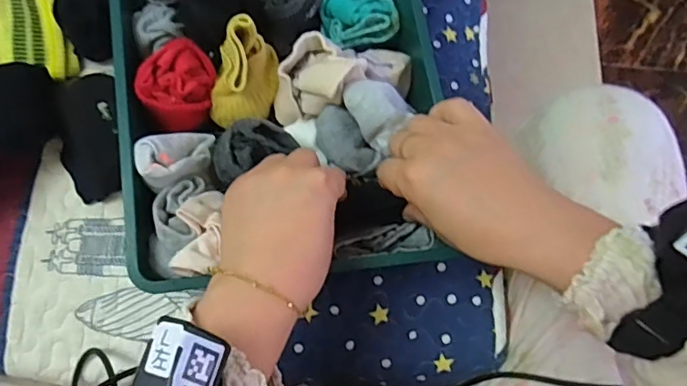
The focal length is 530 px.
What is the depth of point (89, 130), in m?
0.400
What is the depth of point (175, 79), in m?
0.378
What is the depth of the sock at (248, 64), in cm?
38.8
